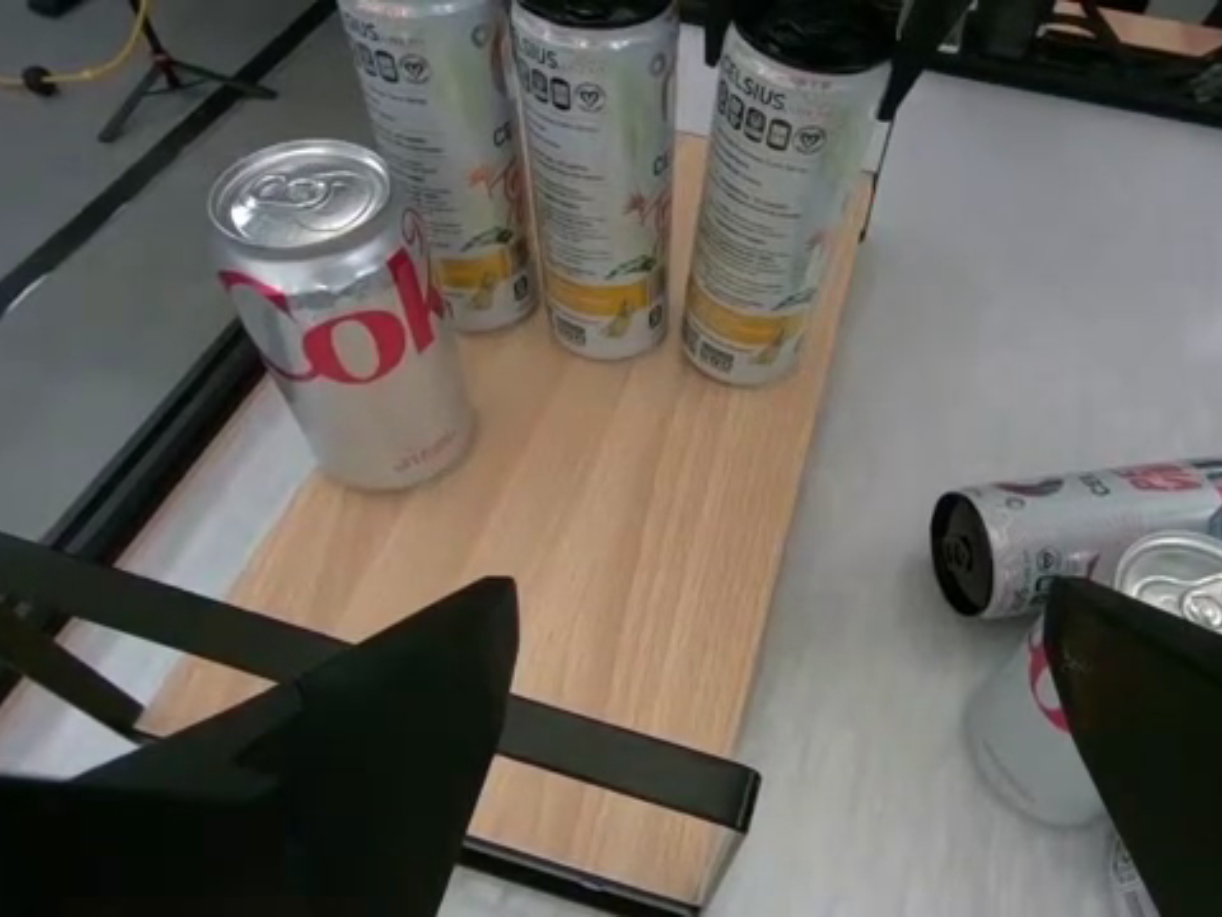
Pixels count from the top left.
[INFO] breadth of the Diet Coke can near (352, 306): 61 mm.
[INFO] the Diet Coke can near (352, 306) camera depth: 256 mm.
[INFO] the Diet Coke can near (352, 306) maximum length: 130 mm.
